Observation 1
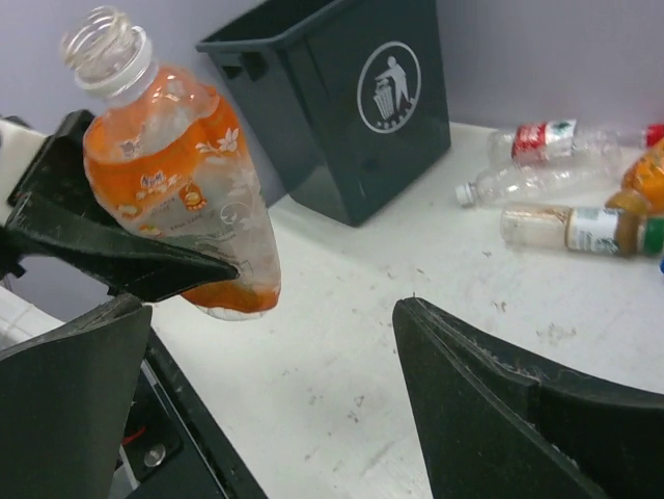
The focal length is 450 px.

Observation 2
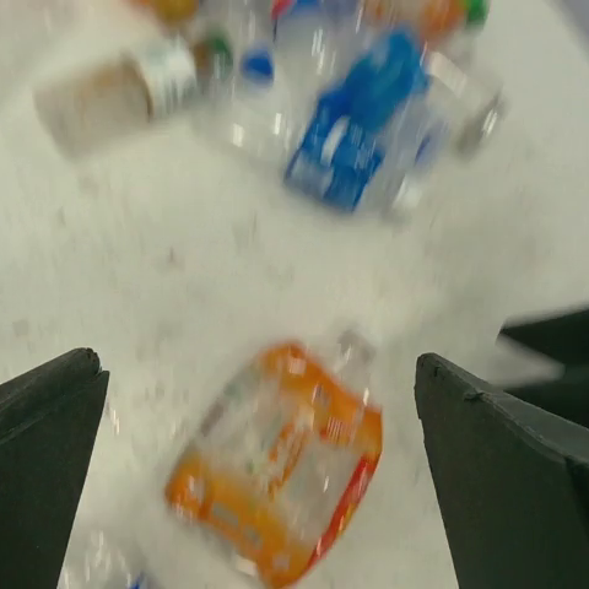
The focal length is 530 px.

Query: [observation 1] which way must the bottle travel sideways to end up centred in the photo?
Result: right
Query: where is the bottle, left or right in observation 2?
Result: left
